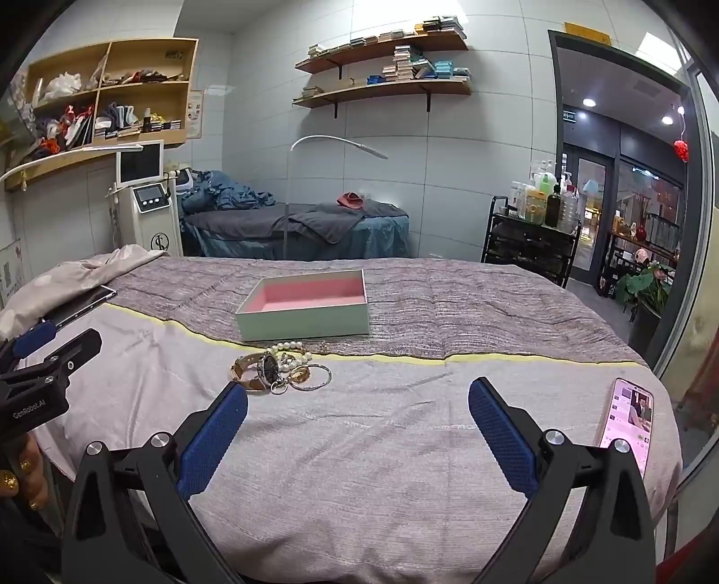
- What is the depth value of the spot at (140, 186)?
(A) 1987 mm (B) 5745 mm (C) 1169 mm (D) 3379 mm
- (C) 1169 mm
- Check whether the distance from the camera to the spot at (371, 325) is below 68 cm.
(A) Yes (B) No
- (A) Yes
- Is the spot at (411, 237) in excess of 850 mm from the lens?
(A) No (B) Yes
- (B) Yes
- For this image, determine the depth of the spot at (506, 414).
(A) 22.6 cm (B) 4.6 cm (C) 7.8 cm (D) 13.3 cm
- (C) 7.8 cm
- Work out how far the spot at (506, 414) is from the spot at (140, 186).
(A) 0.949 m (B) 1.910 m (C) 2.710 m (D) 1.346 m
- (B) 1.910 m
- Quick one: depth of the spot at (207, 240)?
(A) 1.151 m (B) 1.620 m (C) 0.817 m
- (B) 1.620 m
